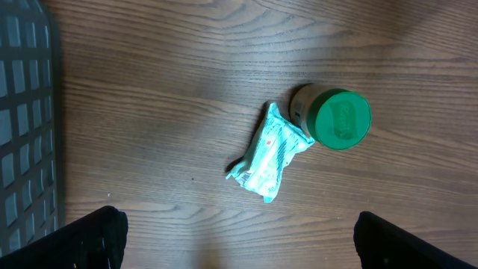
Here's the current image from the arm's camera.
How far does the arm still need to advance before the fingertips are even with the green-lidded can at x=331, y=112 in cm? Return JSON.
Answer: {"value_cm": 16.8}
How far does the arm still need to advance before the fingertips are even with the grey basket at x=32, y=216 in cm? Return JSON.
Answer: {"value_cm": 10.4}
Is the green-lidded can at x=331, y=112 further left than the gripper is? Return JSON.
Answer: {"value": false}
